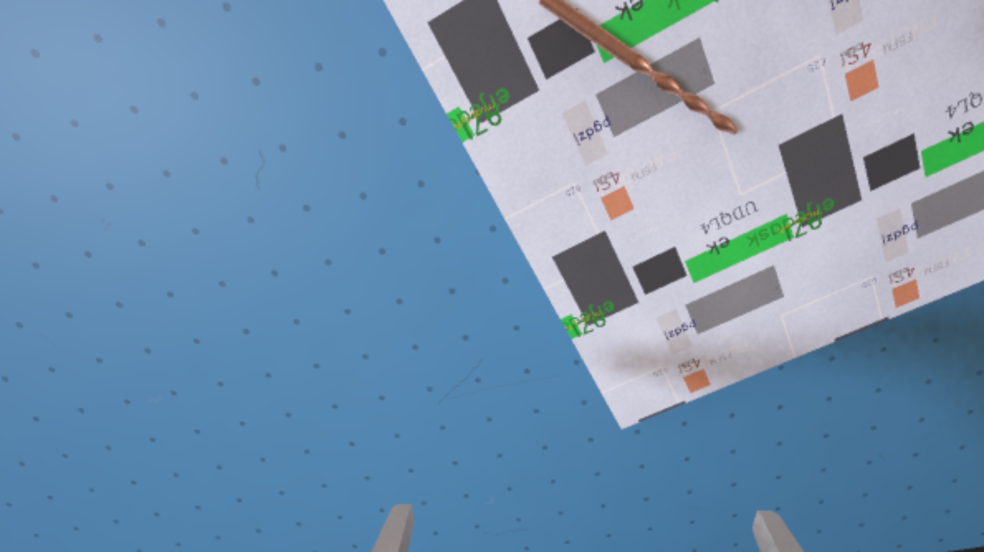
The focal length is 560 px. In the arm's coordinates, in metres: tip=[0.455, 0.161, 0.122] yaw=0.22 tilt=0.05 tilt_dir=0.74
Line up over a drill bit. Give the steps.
Drill bit: at (630, 58)
Going straight down, the gripper lands at: (552, 312)
Offset right in the picture ≈ 0.012 m
Offset up in the picture ≈ 0.071 m
Picture right, in the arm's axes = (cos(yaw), sin(yaw)) = (cos(0.22), sin(0.22)) = (0.976, 0.218)
Picture up, in the arm's axes = (-sin(yaw), cos(yaw)) = (-0.218, 0.976)
Move = offset right × picture right + offset up × picture up = 0.012 × (0.976, 0.218) + 0.071 × (-0.218, 0.976) = (-0.004, 0.072) m
Goal = tip + move = (0.455, 0.161) + (-0.004, 0.072) = (0.451, 0.233) m
Distance to move = √((-0.004)² + 0.072²) = 0.072 m
Lined up already (within 0.02 m)? 0.072 ≥ 0.02, so no
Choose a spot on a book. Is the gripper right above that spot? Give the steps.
Book: at (819, 91)
Going straight down, the gripper lands at: (552, 312)
Offset right in the picture ≈ 0.053 m
Offset up in the picture ≈ 0.065 m
Picture right, in the arm's axes = (cos(yaw), sin(yaw)) = (cos(0.22), sin(0.22)) = (0.976, 0.218)
Picture up, in the arm's axes = (-sin(yaw), cos(yaw)) = (-0.218, 0.976)
Move = offset right × picture right + offset up × picture up = 0.053 × (0.976, 0.218) + 0.065 × (-0.218, 0.976) = (0.038, 0.075) m
Goal = tip + move = (0.455, 0.161) + (0.038, 0.075) = (0.493, 0.236) m
Distance to move = √(0.038² + 0.075²) = 0.084 m
Lined up (within 0.02 m)? 0.084 ≥ 0.02, so no
